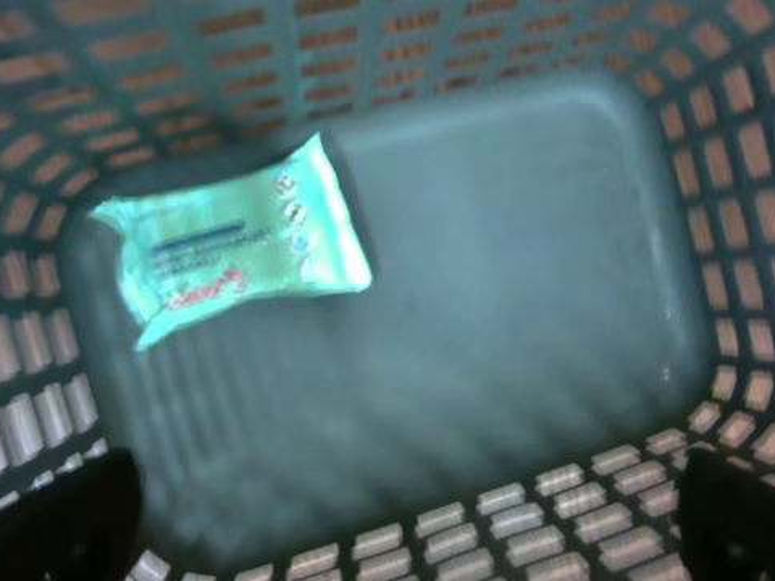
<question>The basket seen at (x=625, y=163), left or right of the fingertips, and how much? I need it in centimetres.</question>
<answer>right: 14.6 centimetres</answer>
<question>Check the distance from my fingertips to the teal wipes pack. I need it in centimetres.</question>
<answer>approximately 20.6 centimetres</answer>
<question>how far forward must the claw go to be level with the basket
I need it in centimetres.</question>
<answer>approximately 26.9 centimetres</answer>
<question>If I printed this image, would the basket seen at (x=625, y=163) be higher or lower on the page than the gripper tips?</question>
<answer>higher</answer>
